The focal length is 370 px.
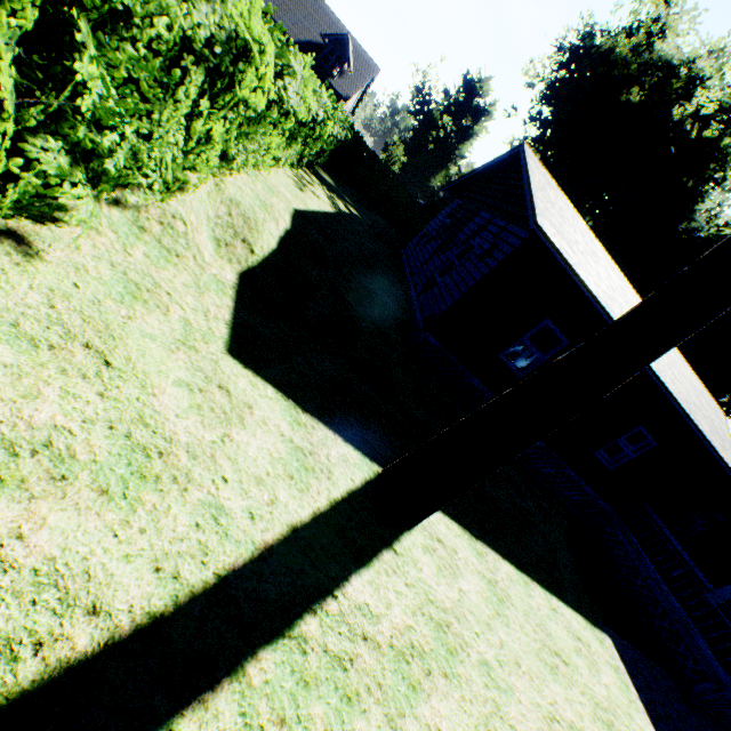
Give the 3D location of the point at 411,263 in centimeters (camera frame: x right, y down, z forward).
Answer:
(198, -437, 1561)

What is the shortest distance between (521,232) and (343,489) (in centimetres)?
773

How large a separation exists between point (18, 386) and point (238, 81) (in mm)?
4993

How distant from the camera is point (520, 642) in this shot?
5496 millimetres

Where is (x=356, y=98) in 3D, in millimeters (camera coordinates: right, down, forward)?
(-916, -28503, 39062)

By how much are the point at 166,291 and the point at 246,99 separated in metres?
4.00

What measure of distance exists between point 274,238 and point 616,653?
445 inches

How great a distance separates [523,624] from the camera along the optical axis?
5.90 meters

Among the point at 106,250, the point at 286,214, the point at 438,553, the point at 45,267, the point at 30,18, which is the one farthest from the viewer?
the point at 286,214

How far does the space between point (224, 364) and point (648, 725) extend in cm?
982

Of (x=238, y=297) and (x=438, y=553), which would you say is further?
(x=238, y=297)

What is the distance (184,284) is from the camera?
5285mm

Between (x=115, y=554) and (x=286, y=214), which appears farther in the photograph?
(x=286, y=214)

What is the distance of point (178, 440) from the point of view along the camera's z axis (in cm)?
357

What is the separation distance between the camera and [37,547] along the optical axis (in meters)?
2.34

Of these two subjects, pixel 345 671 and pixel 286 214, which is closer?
pixel 345 671

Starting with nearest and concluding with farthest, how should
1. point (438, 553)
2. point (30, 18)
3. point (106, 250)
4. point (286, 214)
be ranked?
point (30, 18), point (106, 250), point (438, 553), point (286, 214)

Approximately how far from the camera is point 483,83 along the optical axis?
60.9m

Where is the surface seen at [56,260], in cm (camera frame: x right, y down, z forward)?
(-332, -112, 392)

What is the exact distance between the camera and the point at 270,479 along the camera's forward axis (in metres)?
4.08

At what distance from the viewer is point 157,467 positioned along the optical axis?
3.24 m

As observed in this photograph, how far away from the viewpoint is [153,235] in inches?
217

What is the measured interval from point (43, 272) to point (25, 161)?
1039 millimetres
